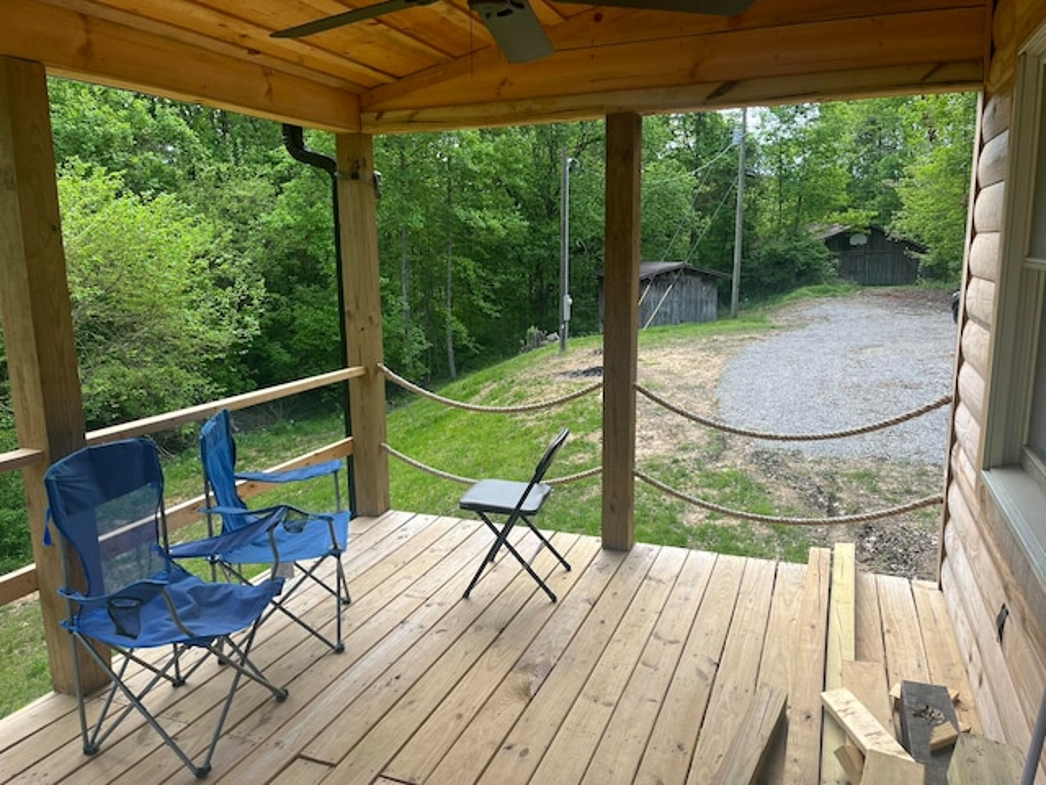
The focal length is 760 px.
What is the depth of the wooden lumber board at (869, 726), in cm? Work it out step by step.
Edges: (839, 687), (909, 760)
Actual size ≈ 29.0 cm
Size in the image = sqrt((909 - 839)^2 + (760 - 687)^2) = 101 px
Depth = focal length * actual size / size in the image = 760 * 29.0 / 101 = 218.2 cm
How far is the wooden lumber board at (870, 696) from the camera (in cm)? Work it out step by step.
Edges: (881, 663), (892, 734)
Actual size ≈ 23.4 cm
Size in the image = sqrt((892 - 881)^2 + (734 - 663)^2) = 72 px
Depth = focal length * actual size / size in the image = 760 * 23.4 / 72 = 247.0 cm
